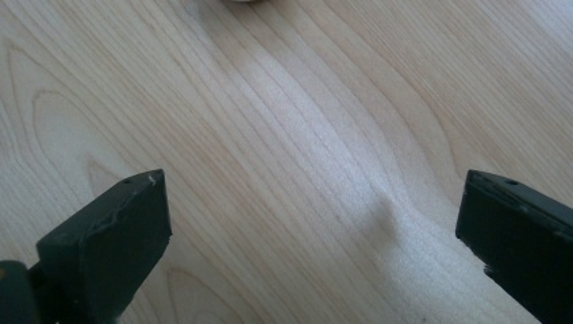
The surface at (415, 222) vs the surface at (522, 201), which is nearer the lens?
the surface at (522, 201)

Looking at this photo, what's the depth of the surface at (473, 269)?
121 millimetres

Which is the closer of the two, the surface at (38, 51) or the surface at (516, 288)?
the surface at (516, 288)

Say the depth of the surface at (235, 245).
121 millimetres

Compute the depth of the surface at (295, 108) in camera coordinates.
133 millimetres

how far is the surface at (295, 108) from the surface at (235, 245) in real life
65 millimetres

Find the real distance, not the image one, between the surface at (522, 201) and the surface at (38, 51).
193 millimetres

